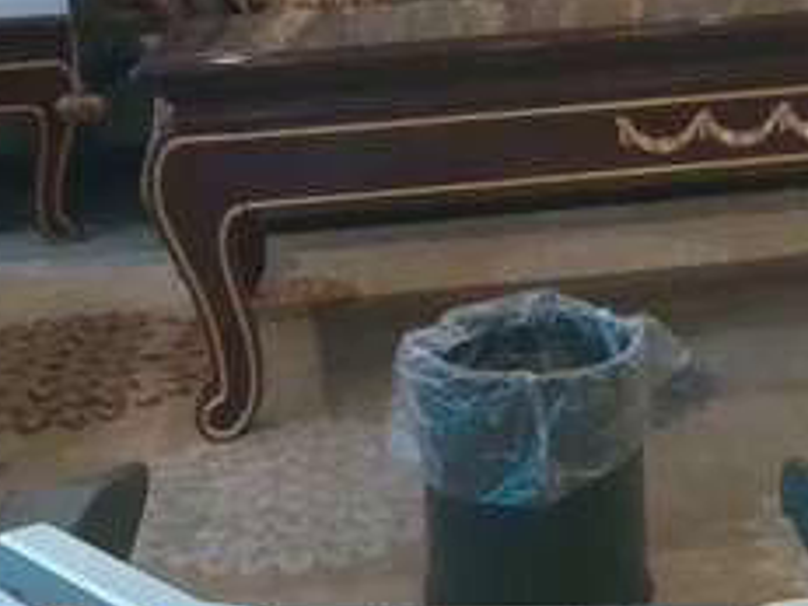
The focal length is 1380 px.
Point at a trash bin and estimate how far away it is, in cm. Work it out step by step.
Location: (526, 390)
Edges: (414, 448), (641, 448)
Size in the image = 641 − 414 = 227 px
True size ≈ 20.9 cm
Depth = focal length × true size / size in the image = 1380 × 20.9 / 227 = 127.1 cm
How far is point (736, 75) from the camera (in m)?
1.825
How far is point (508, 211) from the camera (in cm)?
291.0
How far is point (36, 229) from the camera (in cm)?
320.4
